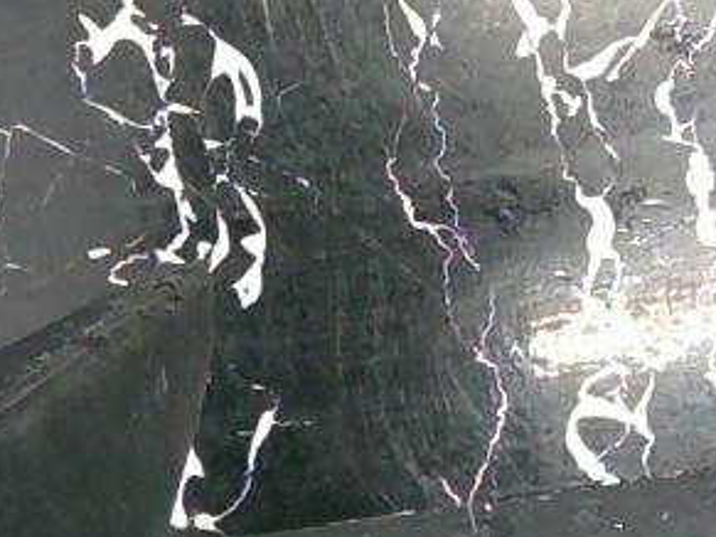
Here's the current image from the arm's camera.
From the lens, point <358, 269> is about 32.4 centimeters away.
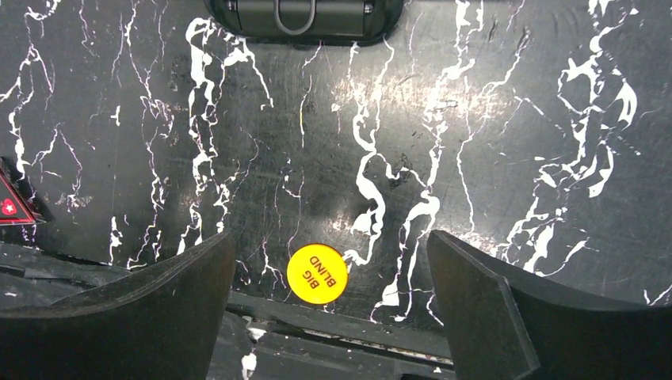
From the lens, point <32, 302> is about 32.5 centimeters away.
